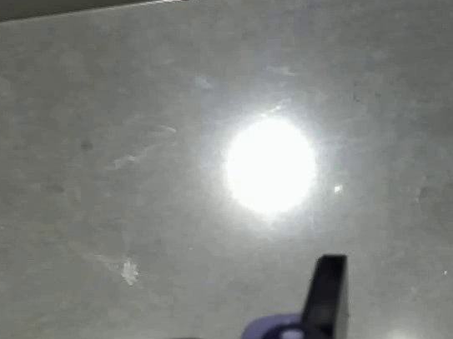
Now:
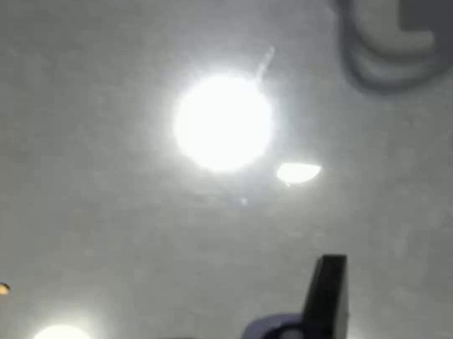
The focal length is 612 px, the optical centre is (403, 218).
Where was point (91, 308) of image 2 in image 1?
out of view
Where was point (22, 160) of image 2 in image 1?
[251, 291]
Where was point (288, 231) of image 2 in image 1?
[450, 306]
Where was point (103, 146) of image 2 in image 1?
[308, 270]
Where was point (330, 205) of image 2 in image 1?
out of view
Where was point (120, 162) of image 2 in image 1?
hidden
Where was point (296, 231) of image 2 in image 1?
out of view
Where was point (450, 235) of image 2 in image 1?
out of view
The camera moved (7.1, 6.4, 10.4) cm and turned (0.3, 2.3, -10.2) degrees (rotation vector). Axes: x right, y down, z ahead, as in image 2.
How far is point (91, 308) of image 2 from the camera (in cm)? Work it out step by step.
In image 1: out of view, so can't triangulate
Depth by eye ≈ 36.3 cm
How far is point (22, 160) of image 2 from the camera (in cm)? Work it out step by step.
In image 1: (251, 291)
Lens distortion: small
With the camera's turn undone = (251, 291) rotated by (-0.3, -2.3, 10.2) degrees = (214, 264)
Parallax in x = 214 - 22 = 192 px
Pixels from centre = 214 - 403 = -189 px
Depth = (focal length × move right - pixels from centre × move ahead) / parallax = (612 × 7.1 - (-189) × 10.4) / 192 = (4345.2 - (-1965.6)) / 192 = 6310.8 / 192 = 32.9 cm
